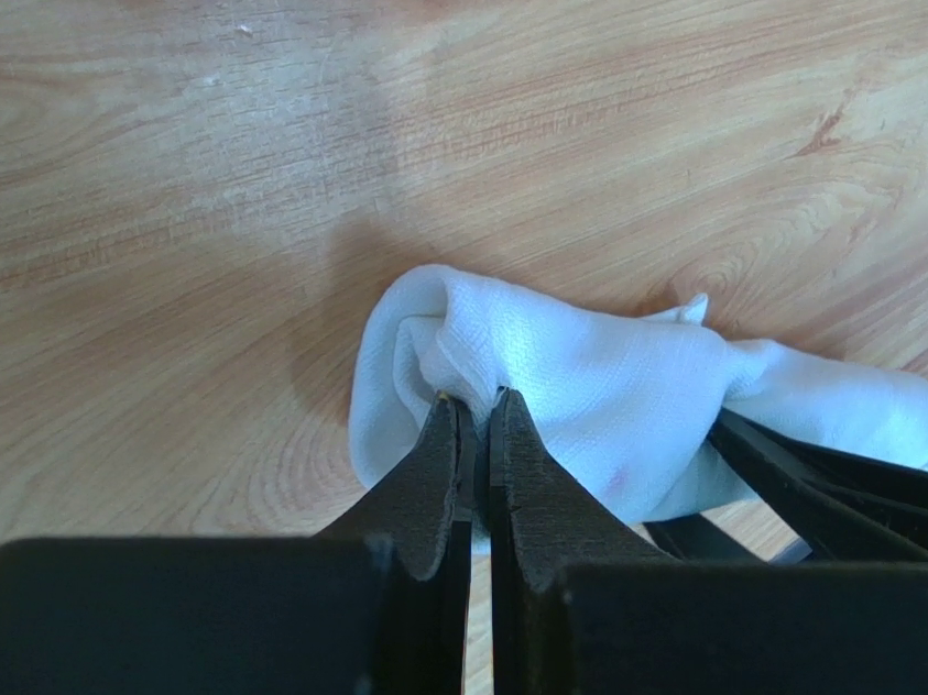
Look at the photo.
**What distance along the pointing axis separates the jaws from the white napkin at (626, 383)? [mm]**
19 millimetres

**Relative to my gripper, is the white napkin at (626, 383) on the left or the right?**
right

